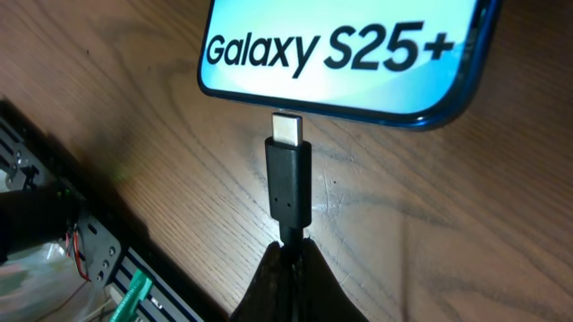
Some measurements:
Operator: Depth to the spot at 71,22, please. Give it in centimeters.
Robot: 33.8cm
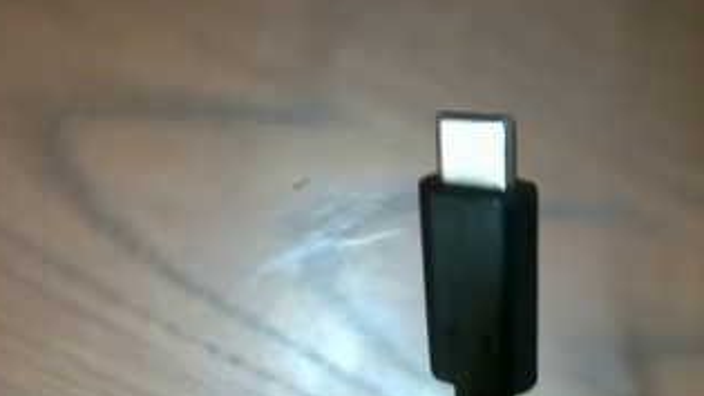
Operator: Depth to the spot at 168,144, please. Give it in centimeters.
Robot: 22.8cm
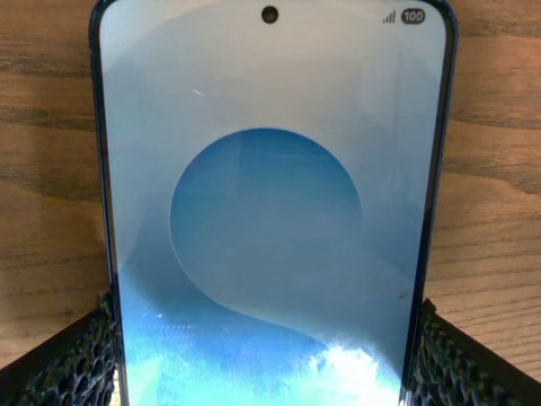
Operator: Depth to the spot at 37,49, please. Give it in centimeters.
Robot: 7.9cm
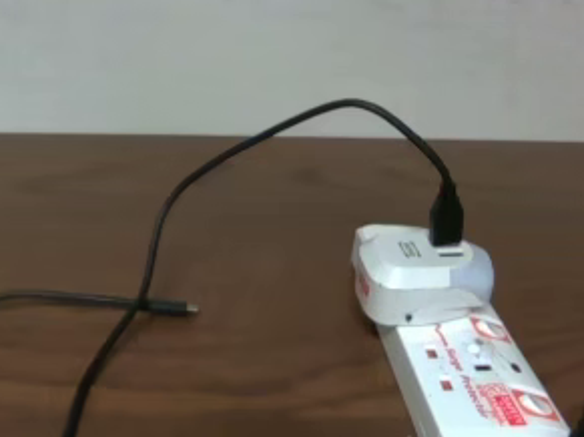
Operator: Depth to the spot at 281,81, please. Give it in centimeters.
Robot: 60.1cm
